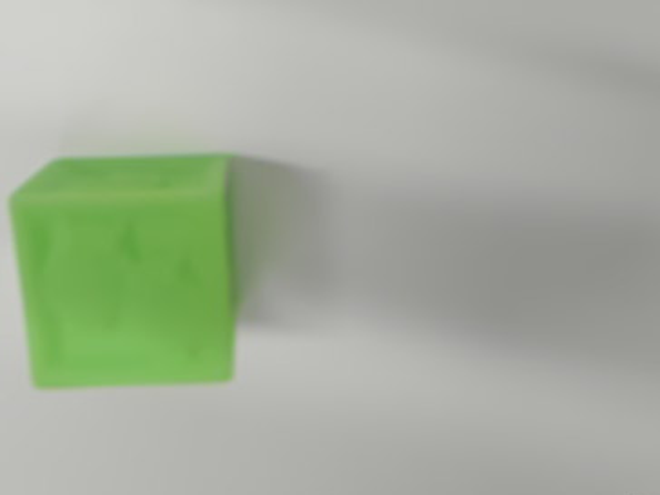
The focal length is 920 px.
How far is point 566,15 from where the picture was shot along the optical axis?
276 millimetres

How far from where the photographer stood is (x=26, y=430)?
299 millimetres

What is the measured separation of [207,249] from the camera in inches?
9.17

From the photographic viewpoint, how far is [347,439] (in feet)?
1.006

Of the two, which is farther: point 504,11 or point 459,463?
point 459,463

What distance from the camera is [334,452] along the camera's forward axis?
307 mm

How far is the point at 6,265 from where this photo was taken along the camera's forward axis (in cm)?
28.5

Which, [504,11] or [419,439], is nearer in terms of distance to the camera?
[504,11]

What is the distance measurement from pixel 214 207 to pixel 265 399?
0.094 meters

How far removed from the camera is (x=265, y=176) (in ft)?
0.927

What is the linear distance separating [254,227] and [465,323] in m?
0.075

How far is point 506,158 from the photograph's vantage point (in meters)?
0.285

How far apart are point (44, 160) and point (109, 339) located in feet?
0.233

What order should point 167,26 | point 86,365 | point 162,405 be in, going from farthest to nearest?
point 162,405 → point 167,26 → point 86,365

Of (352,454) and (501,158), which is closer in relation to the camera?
(501,158)

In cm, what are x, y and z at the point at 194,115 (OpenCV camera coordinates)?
(-4.1, -4.0, 27.7)

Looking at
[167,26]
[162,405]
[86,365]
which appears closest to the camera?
[86,365]

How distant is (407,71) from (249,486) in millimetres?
146

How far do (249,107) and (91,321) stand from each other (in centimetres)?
8.3

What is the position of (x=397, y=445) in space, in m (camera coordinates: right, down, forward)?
(0.023, 0.066, 0.308)

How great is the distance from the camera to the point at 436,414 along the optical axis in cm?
30.6

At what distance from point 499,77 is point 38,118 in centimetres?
13.9

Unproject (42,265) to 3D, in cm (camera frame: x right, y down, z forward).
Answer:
(-7.3, 0.5, 23.0)
